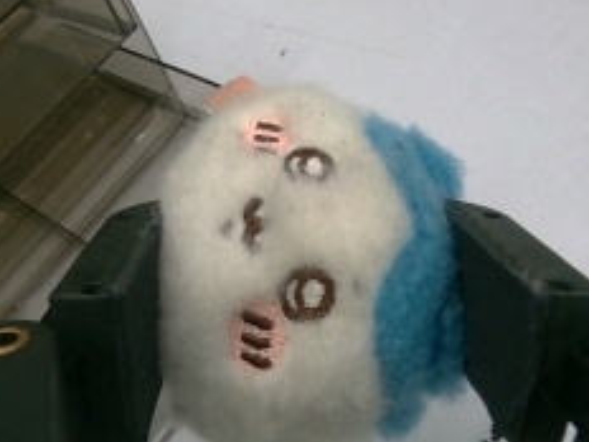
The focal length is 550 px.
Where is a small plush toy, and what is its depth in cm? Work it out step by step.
Location: (313, 306)
Edges: (163, 271), (453, 271)
Apparent span = 453 - 163 = 290 px
True span: about 4.5 cm
Depth = focal length * true span / apparent span = 550 * 4.5 / 290 = 8.5 cm
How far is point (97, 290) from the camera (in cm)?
7.4
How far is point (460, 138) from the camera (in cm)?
19.9
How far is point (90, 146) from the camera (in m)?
0.222
